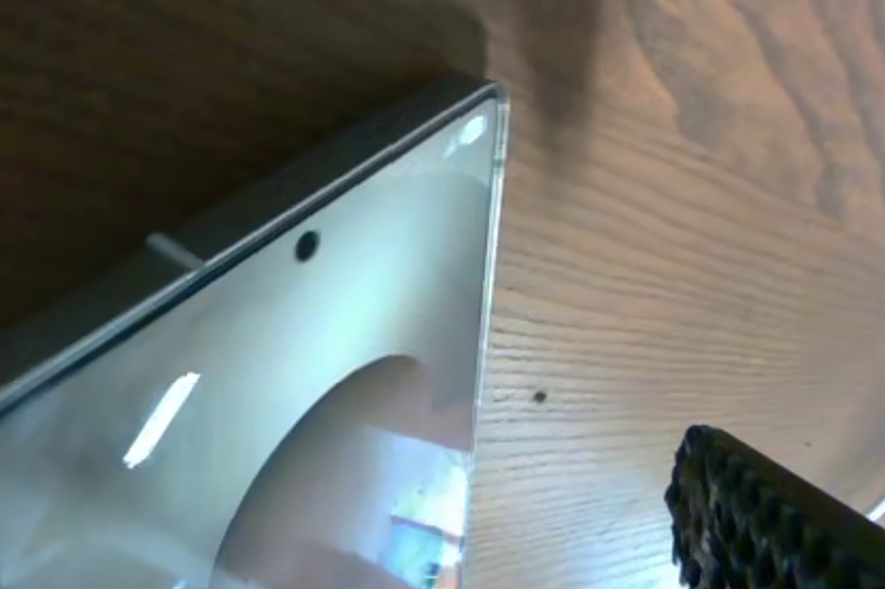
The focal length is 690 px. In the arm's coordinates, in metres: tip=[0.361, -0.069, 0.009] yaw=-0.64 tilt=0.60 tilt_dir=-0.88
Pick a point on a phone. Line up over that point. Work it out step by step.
Phone: pixel (245, 413)
Spot straight below the gripper: (355, 421)
Gap right in the picture ≈ -0.017 m
Gap up in the picture ≈ 0.016 m
Picture right, in the arm's axes = (cos(yaw), sin(yaw)) = (cos(-0.64), sin(-0.64)) = (0.802, -0.597)
Picture up, in the arm's axes = (-sin(yaw), cos(yaw)) = (0.597, 0.802)
Move = gap right · picture right + gap up · picture up = -0.017 · (0.802, -0.597) + 0.016 · (0.597, 0.802) = (-0.004, 0.023) m
Goal = tip + move = (0.361, -0.069) + (-0.004, 0.023) = (0.357, -0.046) m
Length of the move = √((-0.004)² + 0.023²) = 0.023 m
Lined up before the move (within 0.02 m)? 0.023 ≥ 0.02, so no
